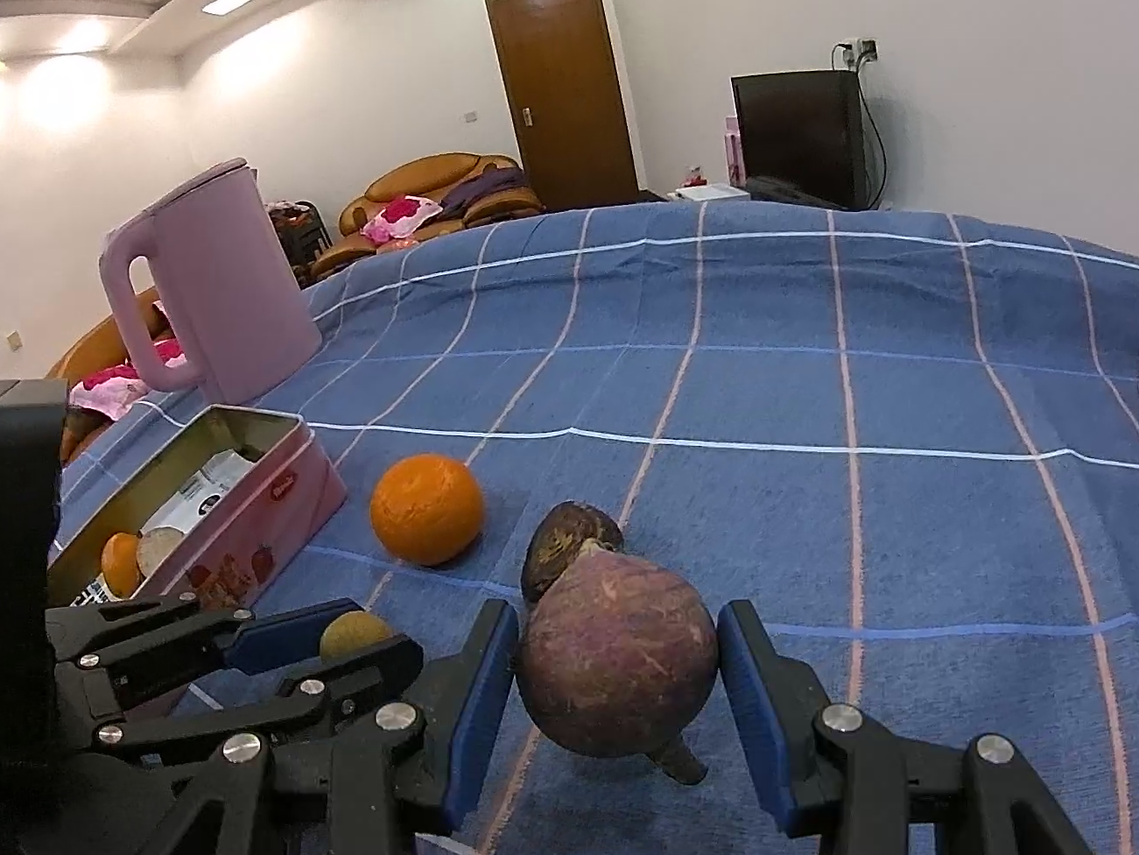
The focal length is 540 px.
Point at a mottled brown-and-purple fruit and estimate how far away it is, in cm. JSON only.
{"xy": [619, 651], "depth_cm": 9.8}
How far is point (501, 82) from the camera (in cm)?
328.0
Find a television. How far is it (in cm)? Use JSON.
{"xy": [799, 121], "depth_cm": 137.5}
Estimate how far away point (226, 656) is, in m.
0.134
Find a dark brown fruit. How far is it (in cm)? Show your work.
Pixel: (571, 525)
Edge pixels: (522, 569), (607, 515)
Size in the image = √((607 - 522)² + (569 - 515)²) = 101 px
Real size ≈ 3.3 cm
Distance = focal length × real size / size in the image = 540 × 3.3 / 101 = 17.6 cm
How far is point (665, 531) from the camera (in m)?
0.201
